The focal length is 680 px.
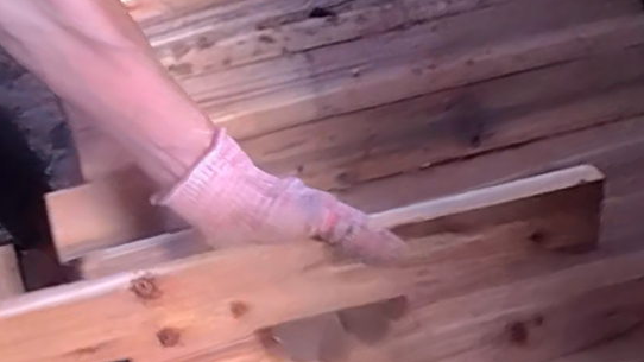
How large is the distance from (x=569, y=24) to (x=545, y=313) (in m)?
0.246

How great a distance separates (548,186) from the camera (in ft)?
1.476

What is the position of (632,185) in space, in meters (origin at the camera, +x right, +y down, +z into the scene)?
(0.243, 0.004, 0.552)

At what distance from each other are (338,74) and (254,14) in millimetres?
89

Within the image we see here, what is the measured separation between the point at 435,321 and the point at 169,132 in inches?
9.77

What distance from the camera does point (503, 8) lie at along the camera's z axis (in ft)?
1.950

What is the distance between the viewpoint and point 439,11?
592mm

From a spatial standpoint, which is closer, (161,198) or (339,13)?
(161,198)

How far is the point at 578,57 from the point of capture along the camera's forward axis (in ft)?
1.910

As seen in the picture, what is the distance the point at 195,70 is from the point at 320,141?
0.394 feet

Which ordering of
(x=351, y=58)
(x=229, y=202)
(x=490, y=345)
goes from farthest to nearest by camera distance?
(x=351, y=58) > (x=490, y=345) > (x=229, y=202)

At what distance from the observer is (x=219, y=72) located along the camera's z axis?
1.852ft

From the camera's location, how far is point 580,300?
1.726ft

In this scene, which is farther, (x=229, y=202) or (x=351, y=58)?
(x=351, y=58)

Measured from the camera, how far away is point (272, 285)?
450 millimetres

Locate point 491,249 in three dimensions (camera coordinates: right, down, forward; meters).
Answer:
(0.113, 0.046, 0.465)

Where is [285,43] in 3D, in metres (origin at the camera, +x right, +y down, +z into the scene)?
(-0.031, -0.116, 0.577)

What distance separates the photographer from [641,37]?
1.935 ft

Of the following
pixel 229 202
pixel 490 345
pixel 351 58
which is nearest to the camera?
pixel 229 202

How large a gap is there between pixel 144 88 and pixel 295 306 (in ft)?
0.579

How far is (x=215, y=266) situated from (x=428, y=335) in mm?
178

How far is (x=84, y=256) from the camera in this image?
0.534 m

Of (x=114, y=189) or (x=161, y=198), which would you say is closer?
(x=161, y=198)
